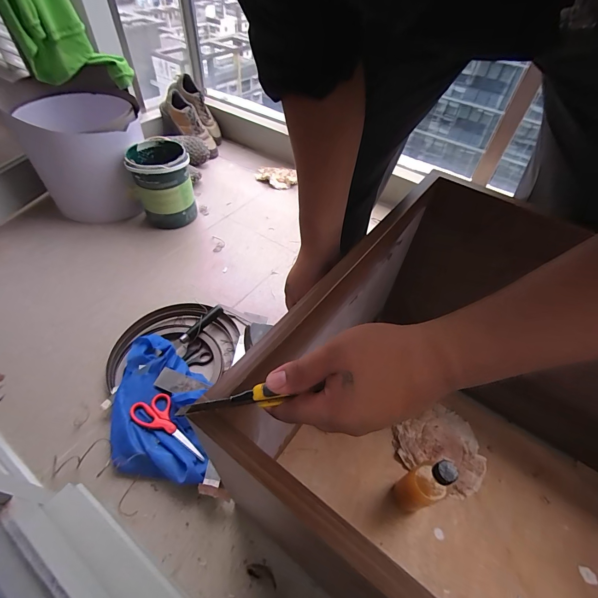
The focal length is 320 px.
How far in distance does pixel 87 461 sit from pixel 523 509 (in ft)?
2.620

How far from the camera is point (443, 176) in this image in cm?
54.2

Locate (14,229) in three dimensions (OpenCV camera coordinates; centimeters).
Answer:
(-87.0, -21.4, 98.2)

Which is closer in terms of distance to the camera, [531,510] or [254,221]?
[531,510]

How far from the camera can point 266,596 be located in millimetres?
498

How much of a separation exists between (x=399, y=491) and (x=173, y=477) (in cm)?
40.6

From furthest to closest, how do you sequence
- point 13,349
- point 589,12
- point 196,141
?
point 196,141 > point 13,349 > point 589,12

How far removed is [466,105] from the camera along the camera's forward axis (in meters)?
0.543

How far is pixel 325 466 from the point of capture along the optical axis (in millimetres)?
624

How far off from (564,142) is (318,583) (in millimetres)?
762

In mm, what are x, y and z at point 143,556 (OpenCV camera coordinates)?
(-215, 355, 443)

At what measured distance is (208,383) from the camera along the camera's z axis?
69.1 cm

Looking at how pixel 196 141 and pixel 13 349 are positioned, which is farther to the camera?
pixel 196 141

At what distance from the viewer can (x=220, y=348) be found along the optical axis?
767 millimetres

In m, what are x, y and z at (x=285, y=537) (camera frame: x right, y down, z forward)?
(-0.024, 0.413, 0.555)

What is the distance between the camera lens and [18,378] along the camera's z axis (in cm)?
70.3

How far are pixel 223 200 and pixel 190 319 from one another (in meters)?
0.525

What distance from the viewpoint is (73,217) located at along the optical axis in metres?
1.034

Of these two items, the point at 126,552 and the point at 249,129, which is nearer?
the point at 126,552

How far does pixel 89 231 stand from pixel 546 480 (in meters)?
1.349

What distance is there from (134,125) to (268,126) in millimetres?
676

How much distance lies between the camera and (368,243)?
0.419m

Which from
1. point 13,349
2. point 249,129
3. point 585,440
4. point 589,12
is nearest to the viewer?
point 589,12
